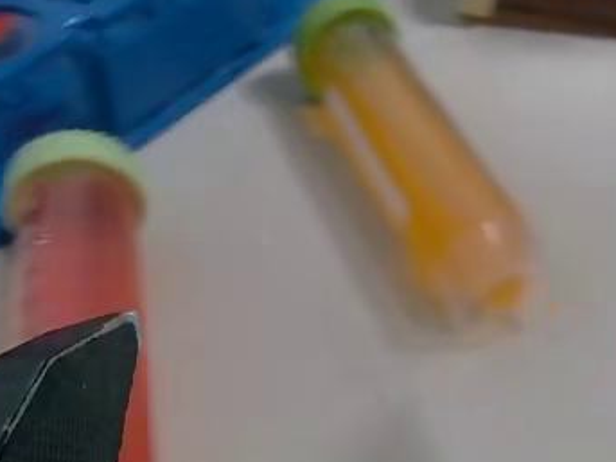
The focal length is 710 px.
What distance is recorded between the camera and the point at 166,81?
22.8 centimetres

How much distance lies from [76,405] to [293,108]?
6.69 inches

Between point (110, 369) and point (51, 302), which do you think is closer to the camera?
point (110, 369)

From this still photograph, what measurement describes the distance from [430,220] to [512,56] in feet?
0.35

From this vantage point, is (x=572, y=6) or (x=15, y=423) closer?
(x=15, y=423)

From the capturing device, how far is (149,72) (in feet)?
0.73

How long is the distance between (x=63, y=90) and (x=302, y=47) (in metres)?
0.07

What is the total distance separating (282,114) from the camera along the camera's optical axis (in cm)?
23.4

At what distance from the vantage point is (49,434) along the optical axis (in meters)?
0.07

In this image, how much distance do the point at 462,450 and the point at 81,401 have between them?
3.53 inches

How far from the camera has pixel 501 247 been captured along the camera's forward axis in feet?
0.54

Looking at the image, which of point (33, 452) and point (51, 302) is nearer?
point (33, 452)

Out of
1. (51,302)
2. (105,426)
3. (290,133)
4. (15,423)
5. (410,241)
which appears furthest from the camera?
(290,133)

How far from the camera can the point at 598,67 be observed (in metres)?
0.24

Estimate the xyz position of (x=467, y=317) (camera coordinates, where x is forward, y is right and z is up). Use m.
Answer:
(0.168, 0.038, -0.021)

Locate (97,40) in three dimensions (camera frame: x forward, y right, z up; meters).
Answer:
(0.200, -0.058, 0.052)

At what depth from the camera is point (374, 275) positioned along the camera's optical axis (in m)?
0.18

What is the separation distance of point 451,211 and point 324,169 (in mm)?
53

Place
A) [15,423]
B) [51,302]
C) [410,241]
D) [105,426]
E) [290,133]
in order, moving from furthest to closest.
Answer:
[290,133] > [410,241] > [51,302] > [105,426] > [15,423]

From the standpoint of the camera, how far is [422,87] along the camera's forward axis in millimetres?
204

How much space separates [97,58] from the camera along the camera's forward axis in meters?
0.20

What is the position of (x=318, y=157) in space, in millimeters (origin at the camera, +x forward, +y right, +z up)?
(217, 3, 22)

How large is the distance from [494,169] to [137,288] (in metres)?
0.11
